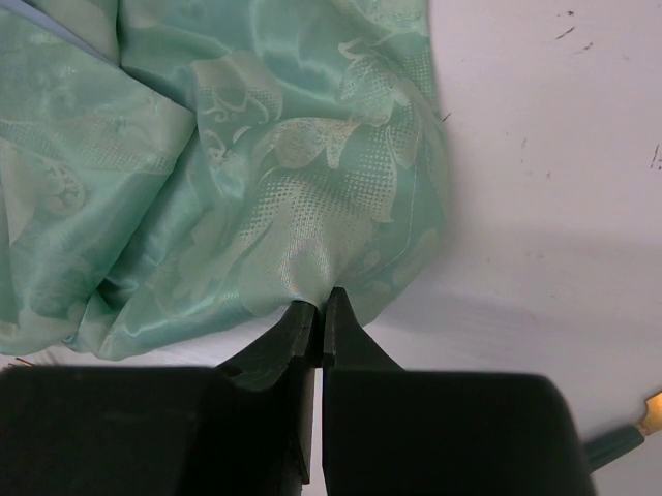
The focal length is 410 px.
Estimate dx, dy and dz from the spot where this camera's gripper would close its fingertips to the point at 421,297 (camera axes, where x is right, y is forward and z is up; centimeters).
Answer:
(5.3, 8.6, -1.1)

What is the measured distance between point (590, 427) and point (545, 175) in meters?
0.145

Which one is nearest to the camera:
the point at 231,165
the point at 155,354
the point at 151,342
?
the point at 151,342

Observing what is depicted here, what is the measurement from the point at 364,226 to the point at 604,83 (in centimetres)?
17.3

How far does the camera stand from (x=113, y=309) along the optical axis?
0.249m

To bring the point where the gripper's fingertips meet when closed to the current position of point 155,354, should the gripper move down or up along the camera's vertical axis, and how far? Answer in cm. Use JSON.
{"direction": "down", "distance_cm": 5.3}

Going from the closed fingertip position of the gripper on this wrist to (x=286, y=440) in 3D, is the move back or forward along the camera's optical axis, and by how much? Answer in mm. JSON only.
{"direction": "back", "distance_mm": 87}

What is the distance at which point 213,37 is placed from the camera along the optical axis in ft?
0.815

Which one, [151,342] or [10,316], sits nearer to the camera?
[151,342]

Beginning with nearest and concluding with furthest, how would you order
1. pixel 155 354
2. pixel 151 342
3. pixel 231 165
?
pixel 151 342
pixel 231 165
pixel 155 354

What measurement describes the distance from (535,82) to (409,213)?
4.85 inches

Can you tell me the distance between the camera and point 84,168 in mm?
230

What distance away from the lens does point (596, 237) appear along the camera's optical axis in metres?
0.224

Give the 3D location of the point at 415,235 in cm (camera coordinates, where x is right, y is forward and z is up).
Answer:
(3.4, 18.4, 0.4)

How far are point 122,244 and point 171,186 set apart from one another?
4.6cm

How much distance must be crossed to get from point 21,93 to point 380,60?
0.646 feet

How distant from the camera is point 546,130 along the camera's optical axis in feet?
0.745

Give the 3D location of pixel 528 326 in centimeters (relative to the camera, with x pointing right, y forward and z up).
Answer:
(10.5, 22.6, -4.5)

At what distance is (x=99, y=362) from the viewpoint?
26.9 centimetres

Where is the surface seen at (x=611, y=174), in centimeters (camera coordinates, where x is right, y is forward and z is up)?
(15.1, 22.3, 3.9)

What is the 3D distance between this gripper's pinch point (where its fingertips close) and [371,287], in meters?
0.037

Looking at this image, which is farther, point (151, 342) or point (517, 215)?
point (517, 215)

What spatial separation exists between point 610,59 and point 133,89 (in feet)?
0.897

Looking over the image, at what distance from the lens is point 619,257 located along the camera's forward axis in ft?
0.733

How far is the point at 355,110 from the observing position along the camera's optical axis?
0.209 m

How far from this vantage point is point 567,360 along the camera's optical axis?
0.224 metres

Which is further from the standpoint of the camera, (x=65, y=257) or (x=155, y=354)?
(x=155, y=354)
